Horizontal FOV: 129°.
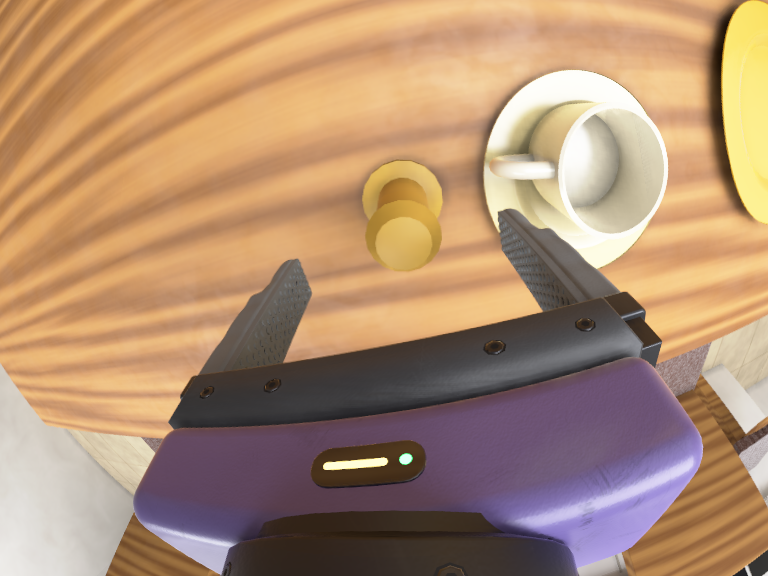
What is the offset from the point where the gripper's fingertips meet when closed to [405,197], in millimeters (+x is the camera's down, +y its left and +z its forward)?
(-32, -3, 2)

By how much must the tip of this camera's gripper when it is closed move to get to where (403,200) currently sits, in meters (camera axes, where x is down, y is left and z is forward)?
(-0.025, -0.001, -0.018)

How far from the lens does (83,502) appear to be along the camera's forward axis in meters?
1.892

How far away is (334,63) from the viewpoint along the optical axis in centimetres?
20.8

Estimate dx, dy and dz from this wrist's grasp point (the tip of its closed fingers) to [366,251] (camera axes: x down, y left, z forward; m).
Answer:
(-0.011, 0.023, 0.093)

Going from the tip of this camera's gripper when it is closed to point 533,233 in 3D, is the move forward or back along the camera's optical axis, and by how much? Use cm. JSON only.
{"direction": "back", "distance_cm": 5.2}

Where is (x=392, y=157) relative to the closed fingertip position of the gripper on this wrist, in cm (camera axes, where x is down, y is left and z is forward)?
(-7.8, 0.3, 5.6)

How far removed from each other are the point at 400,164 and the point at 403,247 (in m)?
0.099

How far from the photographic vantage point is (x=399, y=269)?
173 mm

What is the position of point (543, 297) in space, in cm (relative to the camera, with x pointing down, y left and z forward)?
(0.4, -6.0, 12.0)

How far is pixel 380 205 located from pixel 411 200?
0.022 m

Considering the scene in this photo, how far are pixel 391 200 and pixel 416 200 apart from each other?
0.014m

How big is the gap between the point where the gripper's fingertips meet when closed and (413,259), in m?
0.017

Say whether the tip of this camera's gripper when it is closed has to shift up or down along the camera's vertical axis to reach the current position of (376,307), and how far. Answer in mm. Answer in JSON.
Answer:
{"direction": "down", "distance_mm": 36}

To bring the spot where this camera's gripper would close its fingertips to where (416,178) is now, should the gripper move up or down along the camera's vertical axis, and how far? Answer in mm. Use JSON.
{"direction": "up", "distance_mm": 60}

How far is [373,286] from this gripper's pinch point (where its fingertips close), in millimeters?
110

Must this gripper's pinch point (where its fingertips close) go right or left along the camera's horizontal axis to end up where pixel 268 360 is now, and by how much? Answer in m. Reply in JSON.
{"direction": "left", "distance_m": 0.056}

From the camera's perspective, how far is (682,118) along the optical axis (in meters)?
0.197

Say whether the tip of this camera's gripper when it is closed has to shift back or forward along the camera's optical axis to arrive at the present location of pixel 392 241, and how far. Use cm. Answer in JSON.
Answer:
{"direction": "back", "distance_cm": 2.1}

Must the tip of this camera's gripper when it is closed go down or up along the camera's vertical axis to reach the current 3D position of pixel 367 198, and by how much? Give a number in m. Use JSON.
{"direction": "up", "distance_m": 0.047}
